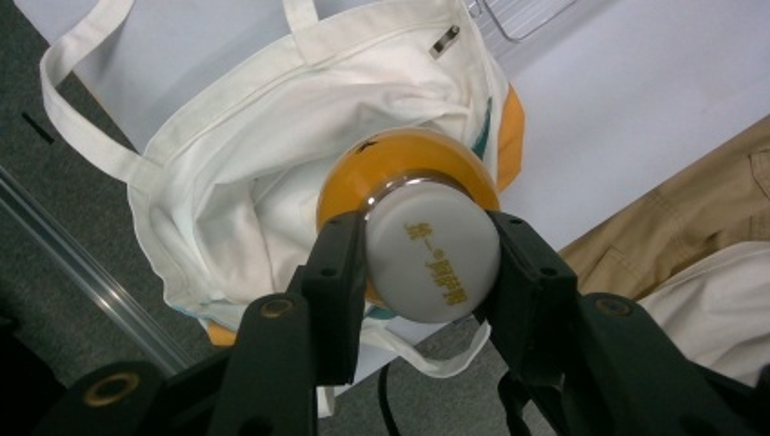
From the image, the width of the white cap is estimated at 30 mm.
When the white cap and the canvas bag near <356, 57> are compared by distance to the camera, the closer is the white cap.
